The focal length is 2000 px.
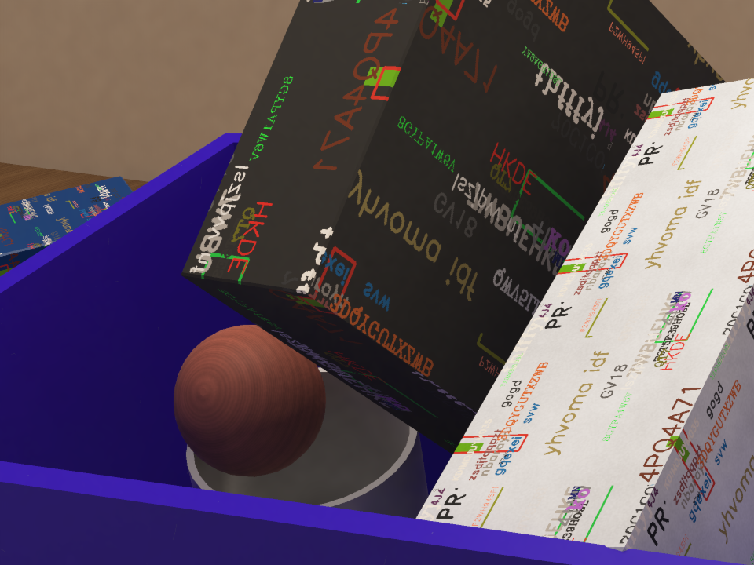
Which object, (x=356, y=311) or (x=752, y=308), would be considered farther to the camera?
(x=356, y=311)

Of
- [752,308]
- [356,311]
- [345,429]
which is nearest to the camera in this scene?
[752,308]

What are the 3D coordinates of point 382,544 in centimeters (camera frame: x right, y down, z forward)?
(0.2, 7.0, 53.6)

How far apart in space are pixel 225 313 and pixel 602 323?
12.43 inches

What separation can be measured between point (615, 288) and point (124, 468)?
289mm

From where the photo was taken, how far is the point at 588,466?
54.3 cm

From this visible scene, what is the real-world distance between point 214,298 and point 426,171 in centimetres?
24.0

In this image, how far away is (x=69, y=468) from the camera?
789 millimetres

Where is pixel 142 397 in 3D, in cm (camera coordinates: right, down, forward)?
(-9.7, 4.8, 82.9)

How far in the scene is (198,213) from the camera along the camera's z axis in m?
0.855

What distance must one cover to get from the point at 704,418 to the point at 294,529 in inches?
4.58

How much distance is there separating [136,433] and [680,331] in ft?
1.053

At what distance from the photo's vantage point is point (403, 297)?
0.649 m

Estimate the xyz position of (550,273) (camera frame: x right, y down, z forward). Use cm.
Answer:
(6.1, -0.3, 70.4)

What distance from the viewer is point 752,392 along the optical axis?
564 millimetres

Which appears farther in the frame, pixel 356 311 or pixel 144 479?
pixel 144 479

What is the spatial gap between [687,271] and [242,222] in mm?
149

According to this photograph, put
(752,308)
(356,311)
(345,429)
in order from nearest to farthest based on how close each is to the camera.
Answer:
(752,308) < (356,311) < (345,429)

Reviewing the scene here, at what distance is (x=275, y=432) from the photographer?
2.476 ft

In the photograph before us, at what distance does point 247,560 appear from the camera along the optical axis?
22.17 inches

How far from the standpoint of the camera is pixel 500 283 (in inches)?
26.95

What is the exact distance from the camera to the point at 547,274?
703 mm
